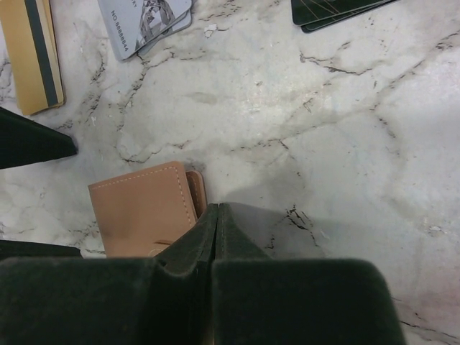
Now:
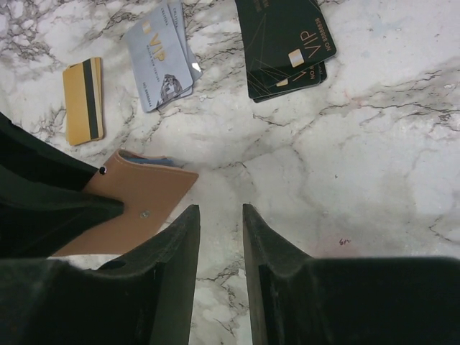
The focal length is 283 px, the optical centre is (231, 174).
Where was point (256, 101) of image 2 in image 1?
[306, 30]
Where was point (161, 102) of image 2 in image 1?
[142, 42]
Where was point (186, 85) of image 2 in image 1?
[181, 9]
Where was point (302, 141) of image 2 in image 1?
[397, 101]
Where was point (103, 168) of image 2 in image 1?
moved
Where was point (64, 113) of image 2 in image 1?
[10, 69]
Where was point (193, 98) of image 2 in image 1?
[194, 33]
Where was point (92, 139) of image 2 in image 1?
[50, 105]
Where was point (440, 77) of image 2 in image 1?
out of view
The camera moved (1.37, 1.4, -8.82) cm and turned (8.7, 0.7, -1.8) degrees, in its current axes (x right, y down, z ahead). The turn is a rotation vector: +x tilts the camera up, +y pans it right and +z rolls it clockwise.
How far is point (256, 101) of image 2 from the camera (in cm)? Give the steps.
In image 1: (306, 30)
Lens distortion: small
Without the rotation = (306, 30) rotated by (-8.7, -0.7, 1.8) degrees = (301, 83)
Parallax in x = 301 - 256 = 45 px
Pixels from centre = 301 - 231 = 70 px
Depth = (focal length * move right - pixels from centre * move ahead) / parallax = (283 * 1.37 - 70 * (-8.82)) / 45 = (387.71 - (-617.4)) / 45 = 1005.11 / 45 = 22.3 cm
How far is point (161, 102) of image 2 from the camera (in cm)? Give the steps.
In image 1: (142, 42)
Lens distortion: small
Without the rotation = (142, 42) rotated by (-8.7, -0.7, 1.8) degrees = (147, 88)
Parallax in x = 147 - 161 = -14 px
Pixels from centre = 147 - 231 = -84 px
Depth = (focal length * move right - pixels from centre * move ahead) / parallax = (283 * 1.37 - (-84) * (-8.82)) / (-14) = (387.71 - 740.88) / (-14) = -353.17 / (-14) = 25.2 cm
